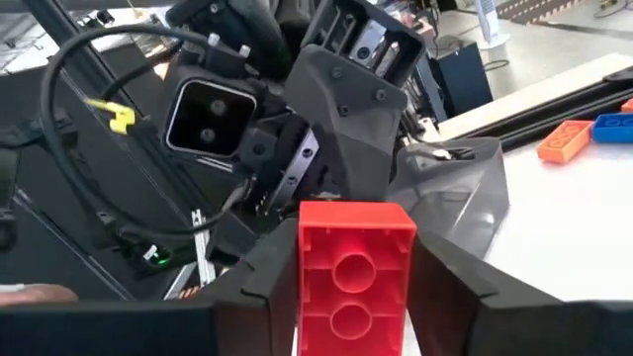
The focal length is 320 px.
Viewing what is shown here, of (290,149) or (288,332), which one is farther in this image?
(290,149)

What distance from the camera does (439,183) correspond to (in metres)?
0.476

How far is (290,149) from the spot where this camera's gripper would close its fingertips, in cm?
8.7

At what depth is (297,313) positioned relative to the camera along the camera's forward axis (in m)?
0.089

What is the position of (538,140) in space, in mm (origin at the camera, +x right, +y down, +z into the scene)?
(318, -51, 454)

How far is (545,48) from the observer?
2564mm

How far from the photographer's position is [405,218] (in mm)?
92

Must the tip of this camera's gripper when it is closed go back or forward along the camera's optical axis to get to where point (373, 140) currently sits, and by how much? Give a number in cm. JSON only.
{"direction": "forward", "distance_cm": 3.1}

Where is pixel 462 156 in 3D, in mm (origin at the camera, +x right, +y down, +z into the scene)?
(193, -27, 419)

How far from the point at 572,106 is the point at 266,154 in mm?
497

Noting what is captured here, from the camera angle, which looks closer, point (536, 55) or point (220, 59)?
point (220, 59)

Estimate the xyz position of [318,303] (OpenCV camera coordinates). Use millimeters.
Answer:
(1, 35, 90)

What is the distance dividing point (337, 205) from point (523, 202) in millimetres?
367

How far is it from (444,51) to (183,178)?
1.830 meters

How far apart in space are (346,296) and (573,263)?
30.7 cm

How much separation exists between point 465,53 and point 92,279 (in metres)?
2.507

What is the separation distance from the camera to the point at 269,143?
0.183 m

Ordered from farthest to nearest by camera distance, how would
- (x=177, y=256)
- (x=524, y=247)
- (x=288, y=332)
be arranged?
(x=177, y=256) → (x=524, y=247) → (x=288, y=332)

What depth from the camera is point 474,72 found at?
1899mm

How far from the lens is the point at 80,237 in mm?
1807

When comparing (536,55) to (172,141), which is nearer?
(172,141)

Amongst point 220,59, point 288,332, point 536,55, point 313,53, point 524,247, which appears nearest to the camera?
point 288,332

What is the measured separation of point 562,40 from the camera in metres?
2.550

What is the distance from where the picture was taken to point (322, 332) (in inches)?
3.66

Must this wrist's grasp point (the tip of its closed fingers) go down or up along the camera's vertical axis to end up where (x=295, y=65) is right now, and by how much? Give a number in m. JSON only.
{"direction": "up", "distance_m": 0.069}

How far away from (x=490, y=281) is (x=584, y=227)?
1.126 ft

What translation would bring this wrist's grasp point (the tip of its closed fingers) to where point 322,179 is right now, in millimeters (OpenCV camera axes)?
(-6, -17, 87)
